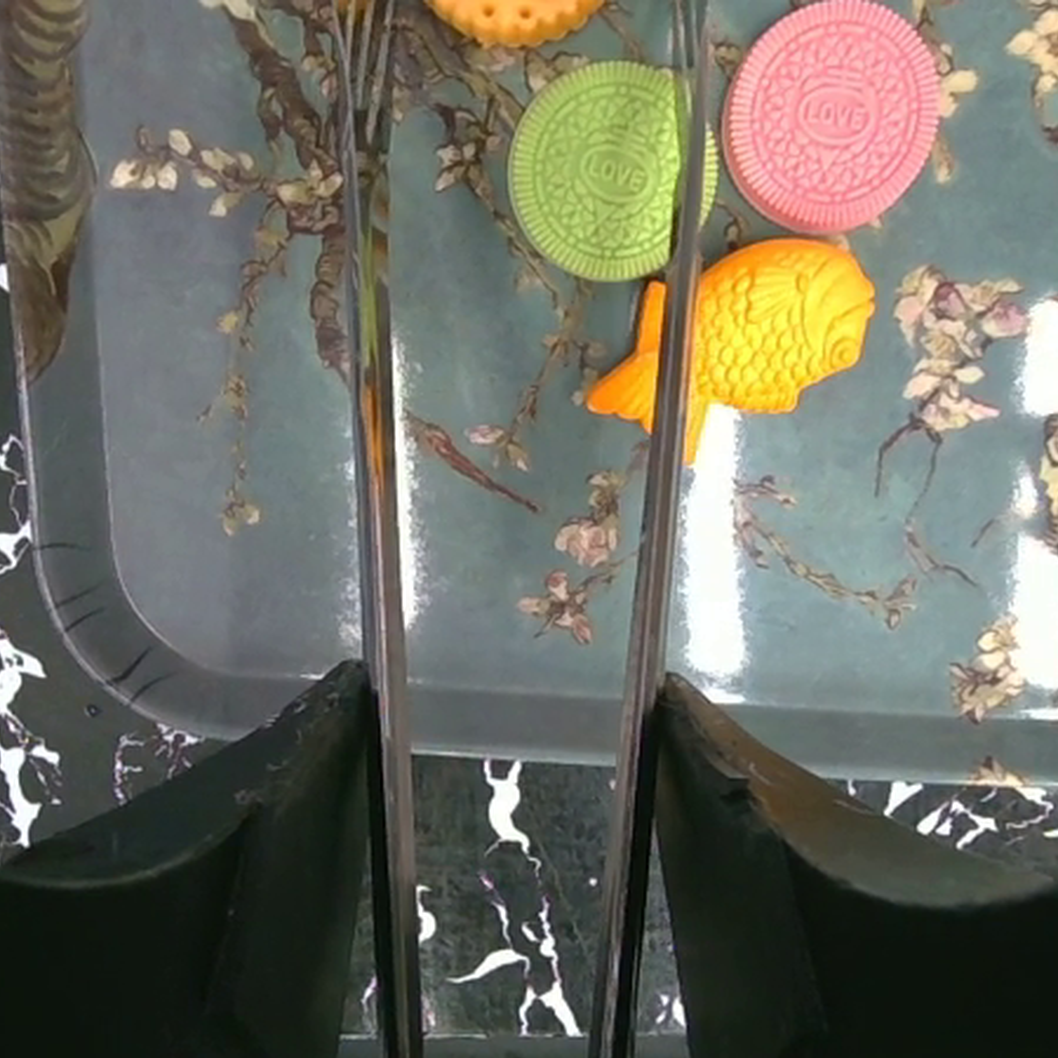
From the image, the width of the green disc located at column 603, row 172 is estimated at 0.04 metres.
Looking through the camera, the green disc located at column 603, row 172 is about 0.19 metres away.
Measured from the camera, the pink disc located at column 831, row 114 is 0.19 metres away.
